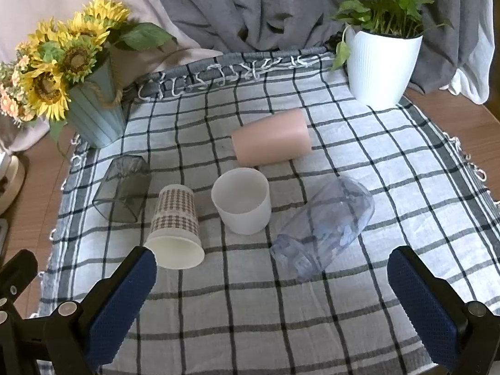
Input: Measured side to side, is the pink cup @ (271, 137) larger than 1.4 inches? Answer yes or no.
Output: Yes.
Input: farther from camera: the pink cup @ (271, 137) or the checked cloth?
Output: pink cup
Input: Looking at the picture, what's the actual width of the white cup @ (241, 200)? In inches, please.
Output: 2.6
Input: How long is the pink cup @ (271, 137) at its longest point? In inches, please.
Output: 4.3
Input: which of the white cup @ (241, 200) and the smoky grey cup @ (123, 187) does the camera see from farther away
Output: smoky grey cup
Input: Is it the plaid paper cup @ (175, 226) or the white plant pot that's closer to the camera?
Output: plaid paper cup
